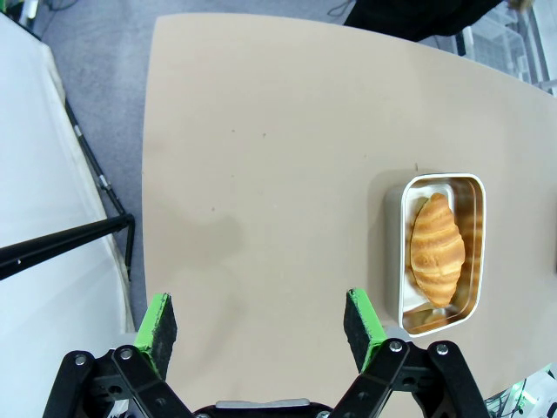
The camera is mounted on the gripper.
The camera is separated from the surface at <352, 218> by 13.9 in.
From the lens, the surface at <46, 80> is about 39.6 in away.
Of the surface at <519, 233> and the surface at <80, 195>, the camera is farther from the surface at <80, 195>.
